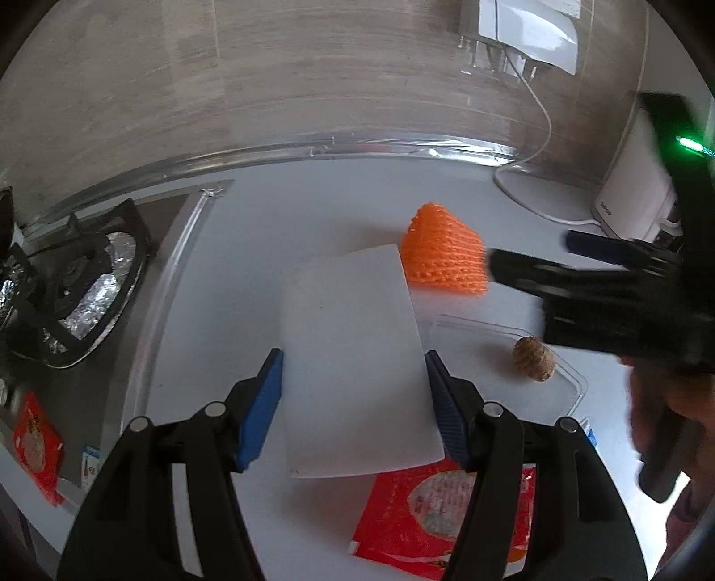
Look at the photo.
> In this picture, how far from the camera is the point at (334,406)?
0.103 m.
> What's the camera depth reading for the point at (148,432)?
0.055 m.
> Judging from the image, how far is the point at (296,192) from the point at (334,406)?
0.289 m.
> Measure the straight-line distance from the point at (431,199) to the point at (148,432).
0.350 m.
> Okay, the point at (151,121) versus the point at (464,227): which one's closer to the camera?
The point at (464,227).
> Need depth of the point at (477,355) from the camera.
0.200 m.
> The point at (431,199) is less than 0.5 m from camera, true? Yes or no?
Yes.
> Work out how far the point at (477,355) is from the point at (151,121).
0.541 m.
